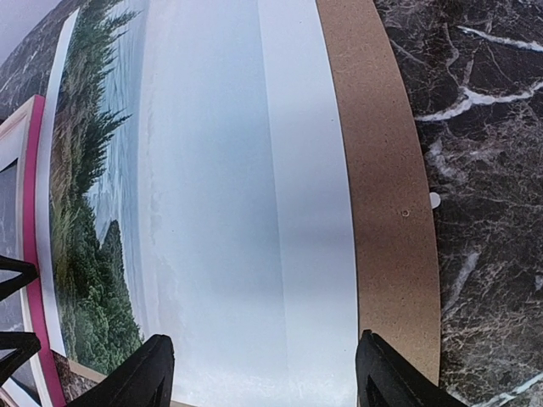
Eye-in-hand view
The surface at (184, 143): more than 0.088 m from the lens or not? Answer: Yes.
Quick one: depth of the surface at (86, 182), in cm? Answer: About 20.5 cm.
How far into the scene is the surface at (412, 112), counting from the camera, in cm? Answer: About 13.0 cm.
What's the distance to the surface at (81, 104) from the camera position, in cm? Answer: About 22.0 cm.
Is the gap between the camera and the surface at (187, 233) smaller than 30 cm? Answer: Yes.
